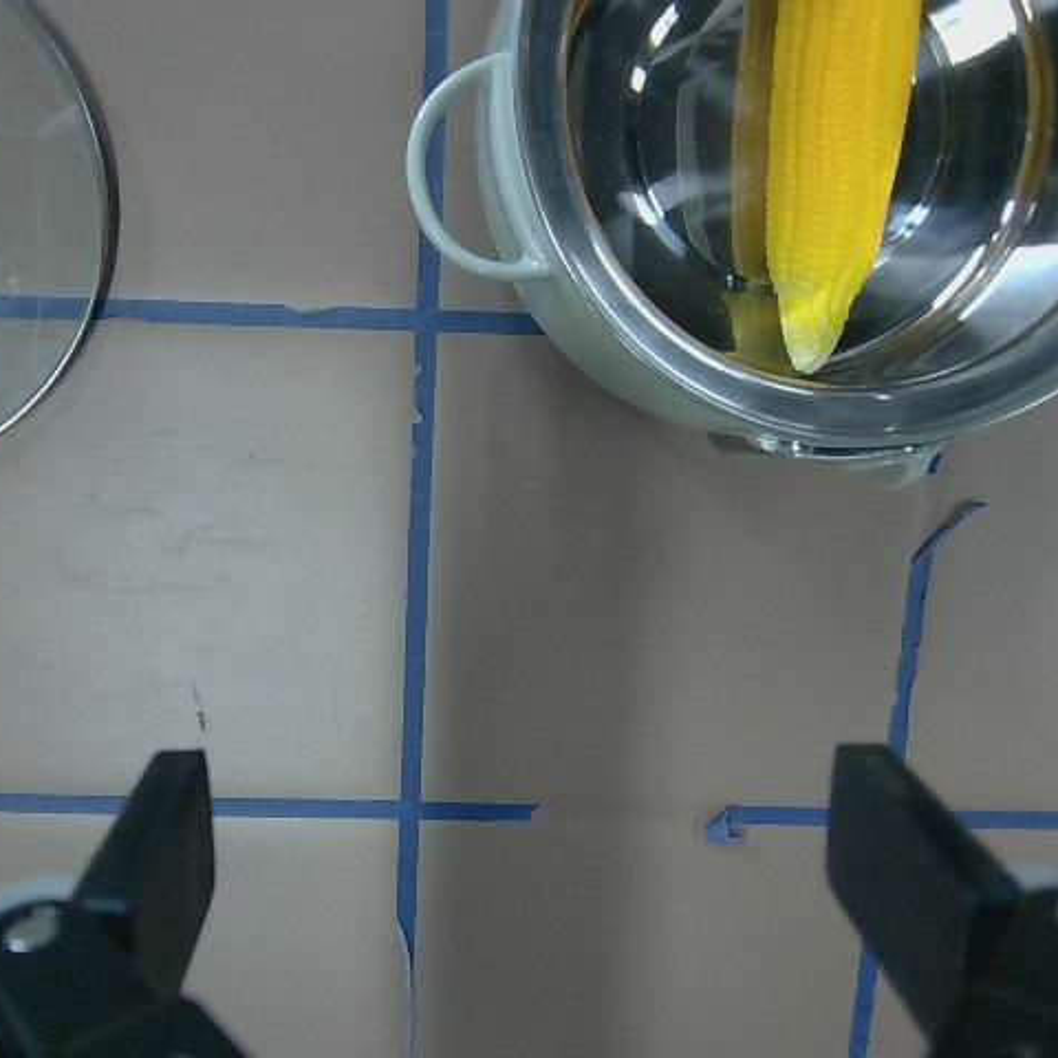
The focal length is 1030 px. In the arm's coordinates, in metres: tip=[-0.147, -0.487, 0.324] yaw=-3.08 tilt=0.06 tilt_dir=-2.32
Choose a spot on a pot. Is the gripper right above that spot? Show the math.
Pot: pixel (995, 298)
Spot straight below the gripper: (453, 495)
Error right in the picture ≈ 0.200 m
Error up in the picture ≈ 0.082 m
Picture right, in the arm's axes = (cos(yaw), sin(yaw)) = (cos(-3.08), sin(-3.08)) = (-0.998, -0.062)
Picture up, in the arm's axes = (-sin(yaw), cos(yaw)) = (0.062, -0.998)
Move = error right × picture right + error up × picture up = 0.200 × (-0.998, -0.062) + 0.082 × (0.062, -0.998) = (-0.195, -0.094) m
Target = tip + move = (-0.147, -0.487) + (-0.195, -0.094) = (-0.342, -0.581) m
Length of the move = √((-0.195)² + (-0.094)²) = 0.216 m
Lined up (within 0.02 m)? 0.216 ≥ 0.02, so no
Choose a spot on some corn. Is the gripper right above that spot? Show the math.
Corn: pixel (845, 54)
Spot straight below the gripper: (453, 495)
Error right in the picture ≈ 0.136 m
Error up in the picture ≈ 0.165 m
Picture right, in the arm's axes = (cos(yaw), sin(yaw)) = (cos(-3.08), sin(-3.08)) = (-0.998, -0.062)
Picture up, in the arm's axes = (-sin(yaw), cos(yaw)) = (0.062, -0.998)
Move = error right × picture right + error up × picture up = 0.136 × (-0.998, -0.062) + 0.165 × (0.062, -0.998) = (-0.125, -0.173) m
Target = tip + move = (-0.147, -0.487) + (-0.125, -0.173) = (-0.272, -0.660) m
Length of the move = √((-0.125)² + (-0.173)²) = 0.213 m
Lined up (within 0.02 m)? 0.213 ≥ 0.02, so no
